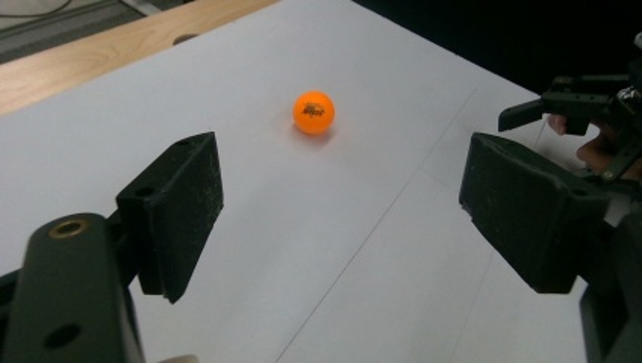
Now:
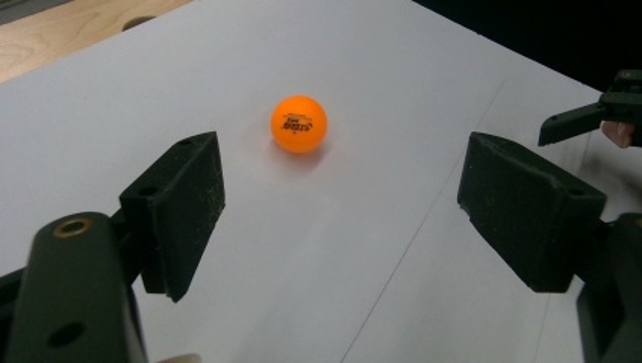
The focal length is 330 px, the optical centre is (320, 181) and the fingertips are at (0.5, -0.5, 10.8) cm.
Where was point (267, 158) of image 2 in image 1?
[287, 137]
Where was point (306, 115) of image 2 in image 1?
[320, 104]
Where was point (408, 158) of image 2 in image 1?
[397, 141]
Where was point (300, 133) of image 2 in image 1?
[315, 117]
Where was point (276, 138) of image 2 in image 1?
[296, 121]
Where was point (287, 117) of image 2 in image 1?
[306, 104]
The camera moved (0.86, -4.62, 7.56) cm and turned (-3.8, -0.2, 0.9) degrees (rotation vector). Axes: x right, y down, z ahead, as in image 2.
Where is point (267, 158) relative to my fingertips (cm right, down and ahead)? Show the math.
Match in image 1: (287, 137)
Lens distortion: small
Corrected for the turn = (287, 137) rotated by (3.8, 0.2, -0.9) degrees = (287, 115)
Shift in y = 115 - 158 = -43 px
Pixels from centre = 115 - 181 = -66 px
Depth = (focal length × move down - pixels from centre × move ahead) / shift = (330 × (-4.62) - (-66) × 7.56) / (-43) = (-1524.6 - (-498.96)) / (-43) = -1025.64 / (-43) = 23.9 cm
Right of the camera = (x - centre x) × depth / focal length = (267 - 320) × 23.9 / 330 = -3.8 cm
Down from the camera = (y - centre y) × depth / focal length = (158 - 181) × 23.9 / 330 = -1.7 cm
Offset = (right, down, depth) - fingertips = (-3.8, -1.7, 23.9) - (0.5, -0.5, 10.8) = (-4.3, -1.2, 13.1) cm
Is that point where the fingertips would close? no
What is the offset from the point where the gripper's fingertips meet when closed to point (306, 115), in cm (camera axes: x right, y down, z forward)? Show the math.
Match in image 1: (320, 104)
Lens distortion: small
Corrected for the turn = (320, 104) rotated by (3.8, 0.2, -0.9) degrees = (320, 81)
Shift in y = 81 - 115 = -34 px
Pixels from centre = 81 - 181 = -100 px
Depth = (focal length × move down - pixels from centre × move ahead) / shift = (330 × (-4.62) - (-100) × 7.56) / (-34) = (-1524.6 - (-756)) / (-34) = -768.6 / (-34) = 22.6 cm
Right of the camera = (x - centre x) × depth / focal length = (306 - 320) × 22.6 / 330 = -1.0 cm
Down from the camera = (y - centre y) × depth / focal length = (115 - 181) × 22.6 / 330 = -4.5 cm
Offset = (right, down, depth) - fingertips = (-1.0, -4.5, 22.6) - (0.5, -0.5, 10.8) = (-1.5, -4.0, 11.8) cm
Is that point where the fingertips would close? no
